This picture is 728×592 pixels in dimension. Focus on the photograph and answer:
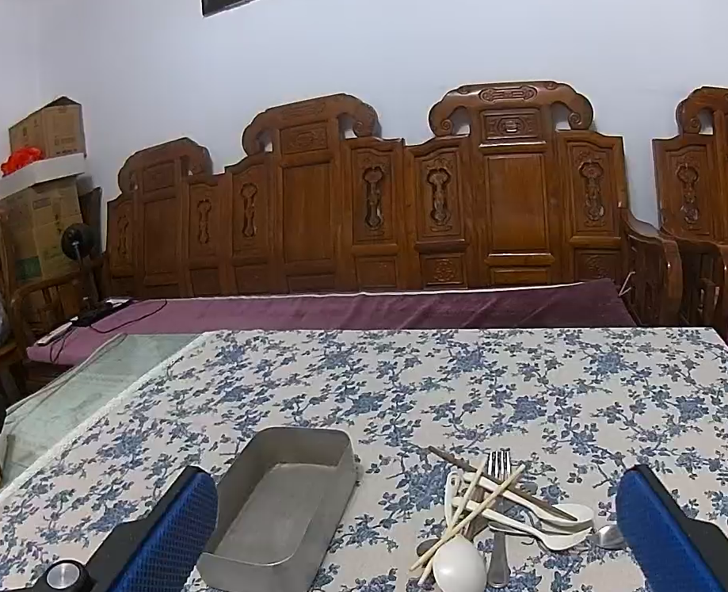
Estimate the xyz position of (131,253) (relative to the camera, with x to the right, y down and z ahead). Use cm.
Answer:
(-103.9, -20.5, 200.5)

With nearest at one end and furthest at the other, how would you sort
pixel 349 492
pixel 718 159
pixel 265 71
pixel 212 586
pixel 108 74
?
pixel 212 586
pixel 349 492
pixel 718 159
pixel 265 71
pixel 108 74

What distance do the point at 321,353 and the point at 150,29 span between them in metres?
1.810

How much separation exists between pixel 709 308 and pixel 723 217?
1.856 feet

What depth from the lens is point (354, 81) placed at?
159.3 cm

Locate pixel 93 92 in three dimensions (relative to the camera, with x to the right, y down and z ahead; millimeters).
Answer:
(-1340, -1011, 1982)

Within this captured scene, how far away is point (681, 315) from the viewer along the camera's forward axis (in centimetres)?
96.0

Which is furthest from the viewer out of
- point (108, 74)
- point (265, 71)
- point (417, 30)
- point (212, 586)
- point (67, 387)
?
point (108, 74)

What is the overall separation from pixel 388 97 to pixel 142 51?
1.191 m

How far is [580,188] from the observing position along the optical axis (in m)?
1.380

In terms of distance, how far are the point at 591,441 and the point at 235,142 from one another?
1690mm

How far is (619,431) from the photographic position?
1.737 feet

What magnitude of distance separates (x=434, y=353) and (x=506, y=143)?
0.919 meters

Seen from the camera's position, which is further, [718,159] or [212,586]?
[718,159]

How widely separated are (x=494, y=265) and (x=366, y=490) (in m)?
1.098

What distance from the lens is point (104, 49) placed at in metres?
1.901

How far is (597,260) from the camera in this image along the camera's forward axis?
137.1cm

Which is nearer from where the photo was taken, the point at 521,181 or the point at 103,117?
the point at 521,181

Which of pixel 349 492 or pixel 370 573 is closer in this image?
pixel 370 573

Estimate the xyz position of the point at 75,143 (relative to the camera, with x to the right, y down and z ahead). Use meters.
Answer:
(-1.431, -0.766, 2.022)

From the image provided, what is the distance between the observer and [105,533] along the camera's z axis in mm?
472

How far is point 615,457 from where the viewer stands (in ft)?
1.590

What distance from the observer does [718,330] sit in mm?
819
